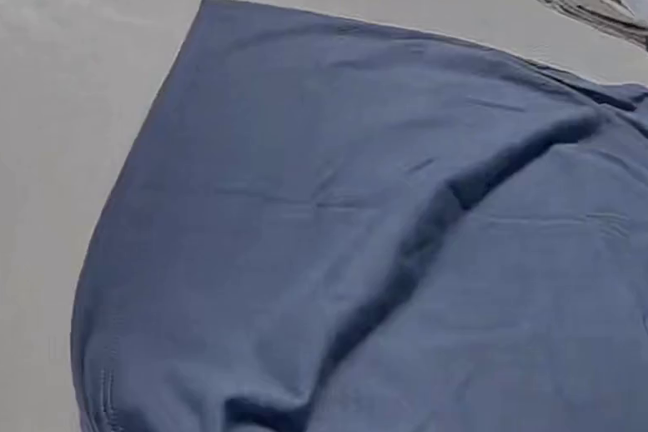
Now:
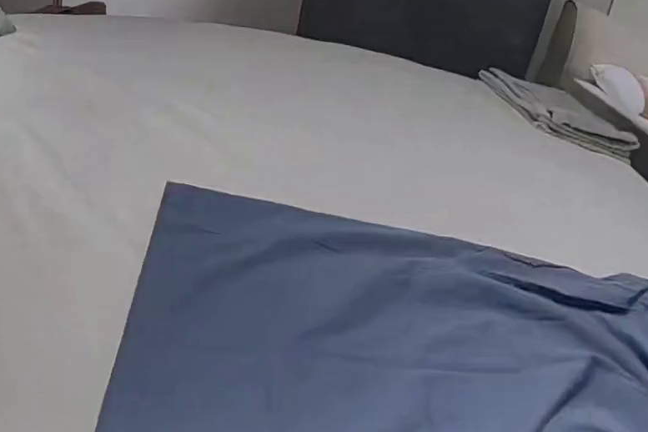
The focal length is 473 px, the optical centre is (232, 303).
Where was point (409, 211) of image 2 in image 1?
[424, 26]
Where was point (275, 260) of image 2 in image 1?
[303, 35]
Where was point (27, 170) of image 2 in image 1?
[77, 3]
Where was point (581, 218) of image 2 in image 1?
[592, 62]
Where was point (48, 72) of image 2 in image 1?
out of view
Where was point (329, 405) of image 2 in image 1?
[358, 101]
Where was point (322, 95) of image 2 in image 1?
out of view
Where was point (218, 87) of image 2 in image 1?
out of view
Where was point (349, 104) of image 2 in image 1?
out of view
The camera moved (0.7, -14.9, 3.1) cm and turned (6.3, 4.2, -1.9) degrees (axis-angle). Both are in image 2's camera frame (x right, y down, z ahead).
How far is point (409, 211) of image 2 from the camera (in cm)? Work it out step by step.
Same point in image 1: (424, 26)
Lens distortion: too large to triangulate
Estimated depth ~ 43.2 cm
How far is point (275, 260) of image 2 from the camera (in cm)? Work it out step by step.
Same point in image 1: (303, 35)
Lens distortion: too large to triangulate
Estimated depth ~ 34.3 cm
